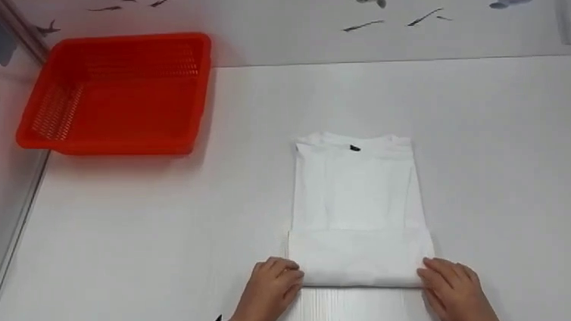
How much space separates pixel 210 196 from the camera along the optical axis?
0.743 m

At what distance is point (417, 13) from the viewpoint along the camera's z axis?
0.767 m

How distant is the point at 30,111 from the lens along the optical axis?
74.1cm

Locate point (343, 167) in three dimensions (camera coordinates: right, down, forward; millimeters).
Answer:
(104, 12, 747)

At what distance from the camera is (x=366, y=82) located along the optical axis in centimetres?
83.7

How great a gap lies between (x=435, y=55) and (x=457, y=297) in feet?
1.566

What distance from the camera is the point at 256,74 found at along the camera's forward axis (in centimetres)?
85.8

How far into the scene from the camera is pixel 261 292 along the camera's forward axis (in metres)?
0.574

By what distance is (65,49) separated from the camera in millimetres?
797

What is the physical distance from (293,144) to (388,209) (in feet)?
0.682

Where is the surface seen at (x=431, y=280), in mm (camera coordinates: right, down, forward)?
(212, 174, 615)

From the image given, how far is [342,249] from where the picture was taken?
675 millimetres

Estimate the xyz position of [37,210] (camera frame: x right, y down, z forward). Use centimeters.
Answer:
(-47.4, 9.5, 74.5)

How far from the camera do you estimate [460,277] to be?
59.2 centimetres
